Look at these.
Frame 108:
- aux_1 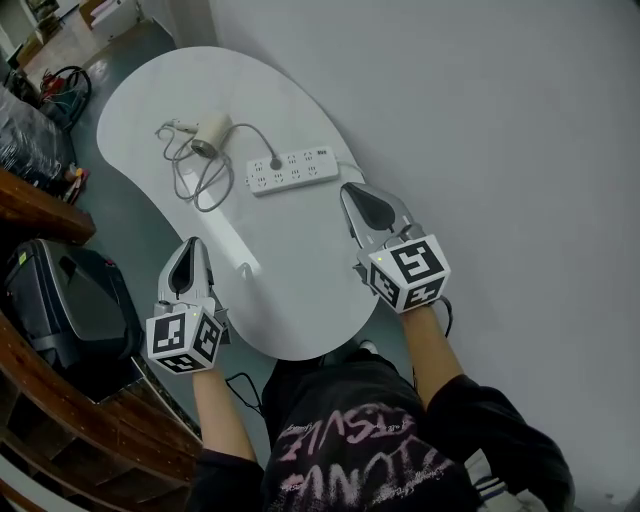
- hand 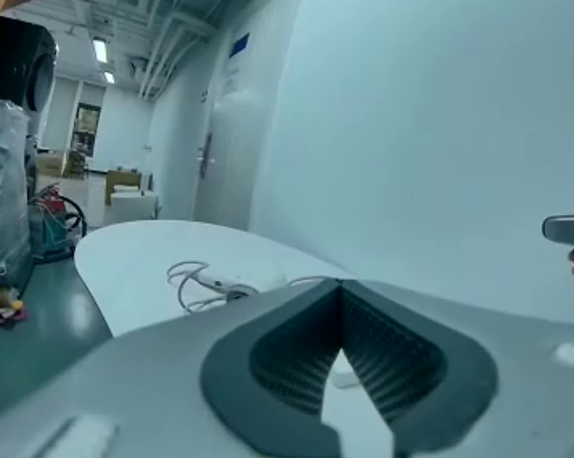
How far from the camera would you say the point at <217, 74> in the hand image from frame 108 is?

5 feet

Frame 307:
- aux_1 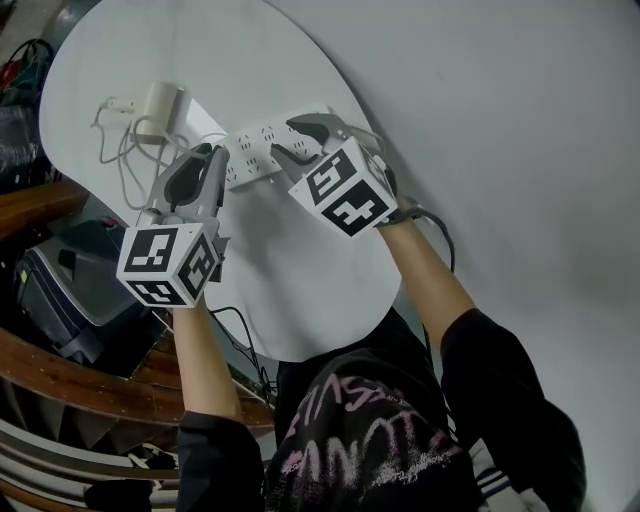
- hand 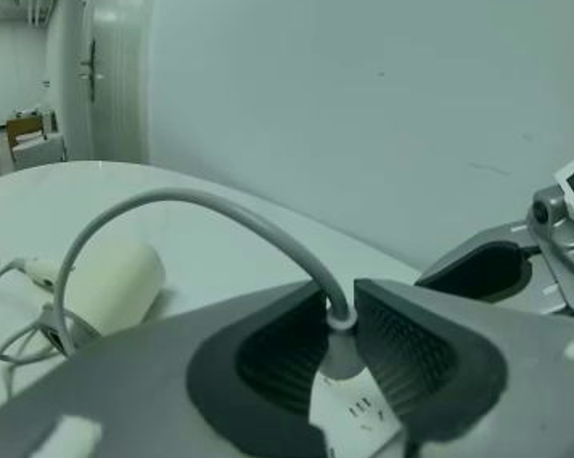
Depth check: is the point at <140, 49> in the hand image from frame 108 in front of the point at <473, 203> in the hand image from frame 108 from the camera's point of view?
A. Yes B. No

B

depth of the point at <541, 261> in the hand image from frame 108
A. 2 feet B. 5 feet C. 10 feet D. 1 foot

D

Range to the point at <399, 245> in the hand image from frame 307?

1 foot

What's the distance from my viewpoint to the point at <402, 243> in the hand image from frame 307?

1 foot

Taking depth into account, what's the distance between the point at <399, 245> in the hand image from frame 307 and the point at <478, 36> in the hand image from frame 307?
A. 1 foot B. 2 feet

A

